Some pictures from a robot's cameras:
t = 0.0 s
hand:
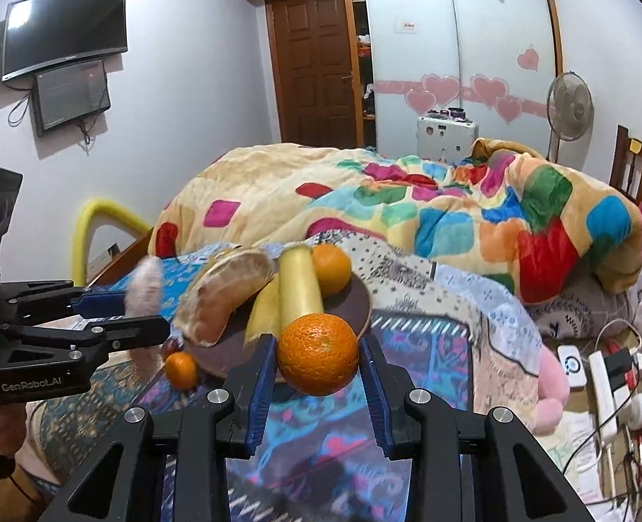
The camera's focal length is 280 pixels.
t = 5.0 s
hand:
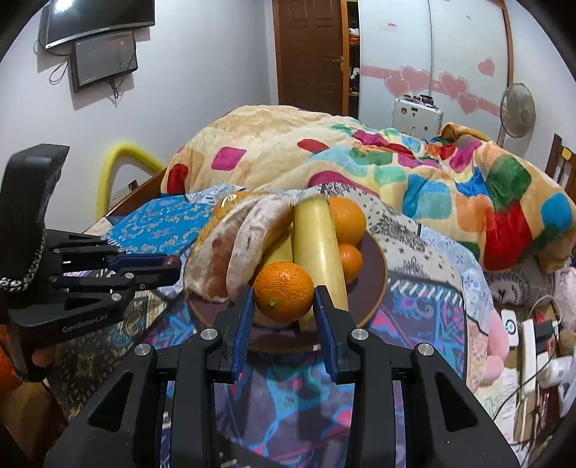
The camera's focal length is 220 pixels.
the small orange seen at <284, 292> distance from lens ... 11 cm
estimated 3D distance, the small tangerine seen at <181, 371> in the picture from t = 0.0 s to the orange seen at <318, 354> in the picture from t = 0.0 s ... 16 cm
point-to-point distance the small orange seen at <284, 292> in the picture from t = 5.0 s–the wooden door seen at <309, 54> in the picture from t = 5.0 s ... 271 cm
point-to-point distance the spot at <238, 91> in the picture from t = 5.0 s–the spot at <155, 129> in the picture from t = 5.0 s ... 104 cm
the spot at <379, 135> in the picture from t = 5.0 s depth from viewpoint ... 76 cm
